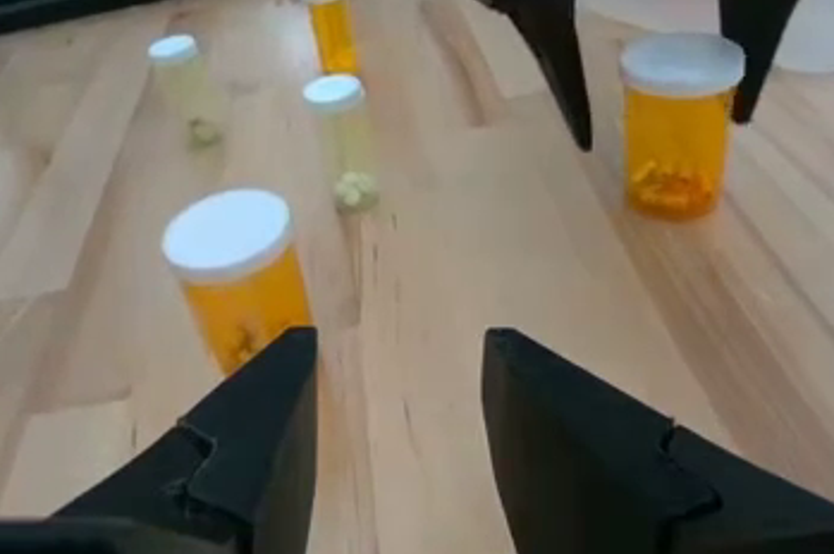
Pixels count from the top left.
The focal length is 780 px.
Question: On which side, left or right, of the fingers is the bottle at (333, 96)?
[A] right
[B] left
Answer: B

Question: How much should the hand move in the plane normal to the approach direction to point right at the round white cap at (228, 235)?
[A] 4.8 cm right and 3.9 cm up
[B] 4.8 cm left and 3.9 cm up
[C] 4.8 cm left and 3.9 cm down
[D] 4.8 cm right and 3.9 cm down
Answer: C

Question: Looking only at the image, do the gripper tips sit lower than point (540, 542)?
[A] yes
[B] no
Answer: B

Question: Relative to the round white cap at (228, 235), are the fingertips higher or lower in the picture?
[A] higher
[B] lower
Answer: B

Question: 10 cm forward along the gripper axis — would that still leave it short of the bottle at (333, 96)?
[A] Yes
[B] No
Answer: A

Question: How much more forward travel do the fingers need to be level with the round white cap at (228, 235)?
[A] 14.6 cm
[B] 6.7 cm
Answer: A

